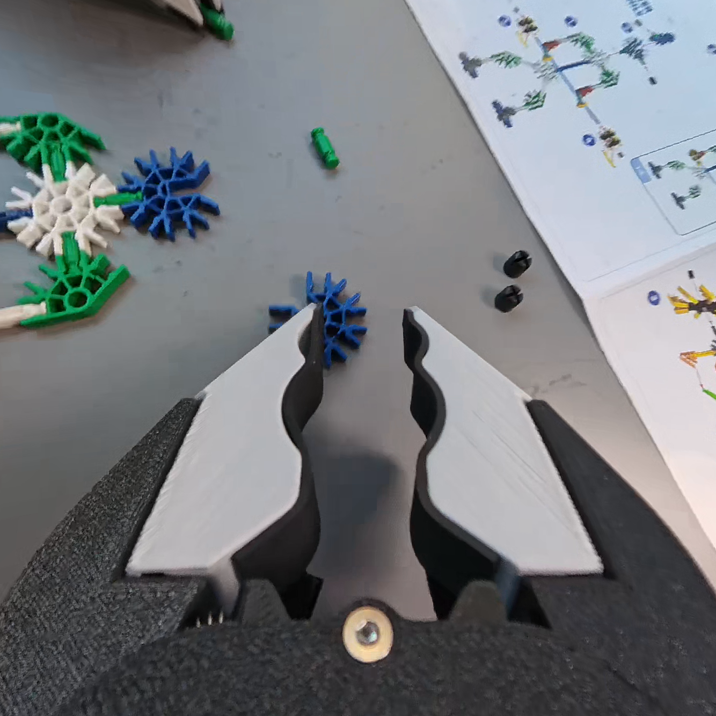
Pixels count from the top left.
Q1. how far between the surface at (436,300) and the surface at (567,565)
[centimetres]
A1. It comes to 12.8 cm.

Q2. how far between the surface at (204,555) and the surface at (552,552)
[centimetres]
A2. It comes to 5.2 cm.

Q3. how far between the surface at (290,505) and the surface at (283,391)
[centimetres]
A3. It comes to 3.2 cm.

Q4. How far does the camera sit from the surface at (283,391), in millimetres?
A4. About 98 mm.

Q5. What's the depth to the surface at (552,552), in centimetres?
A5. Estimated at 6.4 cm.

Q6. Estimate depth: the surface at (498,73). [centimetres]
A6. Depth: 21.4 cm.

